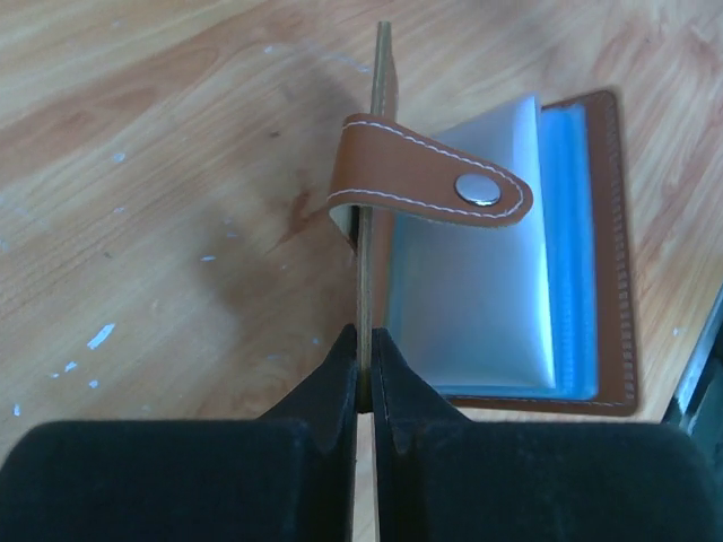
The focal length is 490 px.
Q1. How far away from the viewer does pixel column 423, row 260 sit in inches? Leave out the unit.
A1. 6.3

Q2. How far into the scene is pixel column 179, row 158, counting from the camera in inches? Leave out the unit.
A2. 6.3

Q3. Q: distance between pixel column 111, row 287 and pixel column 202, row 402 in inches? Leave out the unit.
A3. 1.7

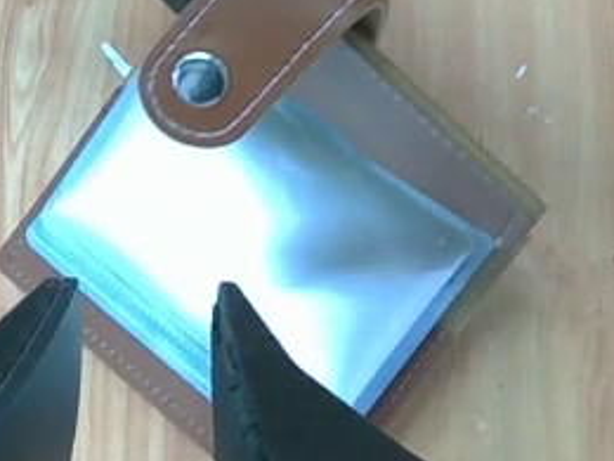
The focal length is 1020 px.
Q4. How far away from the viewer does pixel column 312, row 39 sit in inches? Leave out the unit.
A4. 6.4

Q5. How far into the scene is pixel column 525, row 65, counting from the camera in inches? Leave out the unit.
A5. 10.5

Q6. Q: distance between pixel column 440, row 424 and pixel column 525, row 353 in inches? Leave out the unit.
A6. 1.0

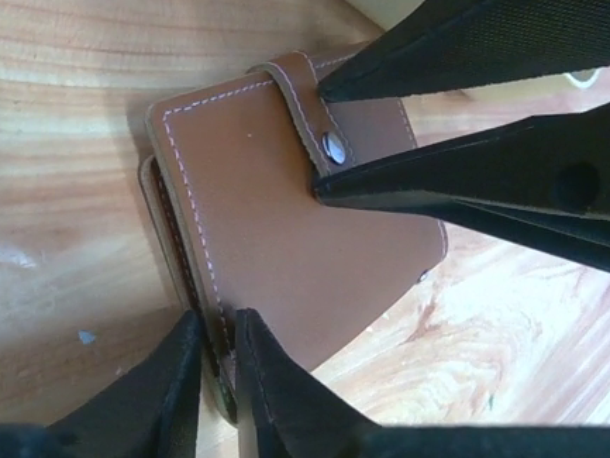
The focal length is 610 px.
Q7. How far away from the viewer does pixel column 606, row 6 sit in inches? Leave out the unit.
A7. 5.0

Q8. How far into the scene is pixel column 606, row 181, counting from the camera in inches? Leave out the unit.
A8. 3.9

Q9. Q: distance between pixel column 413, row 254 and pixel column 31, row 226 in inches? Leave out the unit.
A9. 5.0

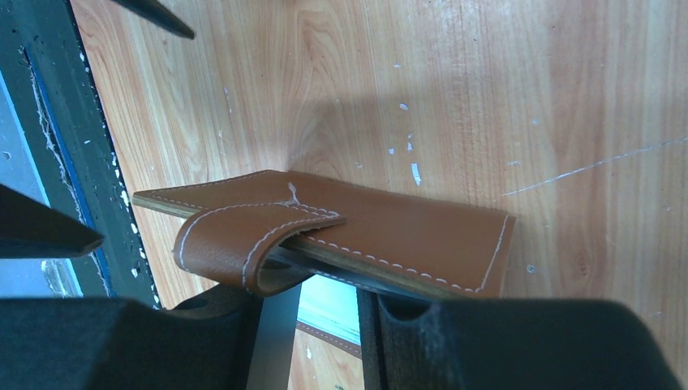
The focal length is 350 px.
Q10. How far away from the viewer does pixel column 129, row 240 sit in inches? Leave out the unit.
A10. 10.4

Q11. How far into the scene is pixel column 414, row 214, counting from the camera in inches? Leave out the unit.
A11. 4.7

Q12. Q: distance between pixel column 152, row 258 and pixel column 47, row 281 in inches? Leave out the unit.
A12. 8.2

